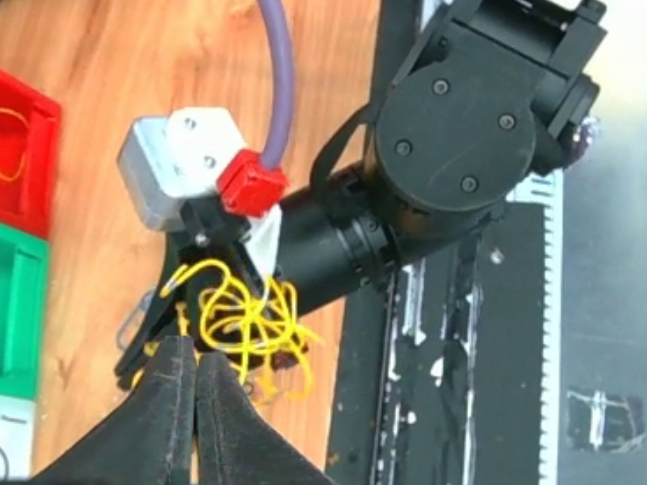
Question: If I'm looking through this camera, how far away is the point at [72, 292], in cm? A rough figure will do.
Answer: 57 cm

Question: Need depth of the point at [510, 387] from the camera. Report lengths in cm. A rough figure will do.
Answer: 60 cm

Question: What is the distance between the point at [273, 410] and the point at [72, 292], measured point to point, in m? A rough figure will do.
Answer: 0.18 m

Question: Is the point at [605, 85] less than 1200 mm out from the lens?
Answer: yes

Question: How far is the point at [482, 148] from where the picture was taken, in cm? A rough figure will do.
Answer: 29 cm

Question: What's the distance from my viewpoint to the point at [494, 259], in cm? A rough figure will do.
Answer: 64 cm

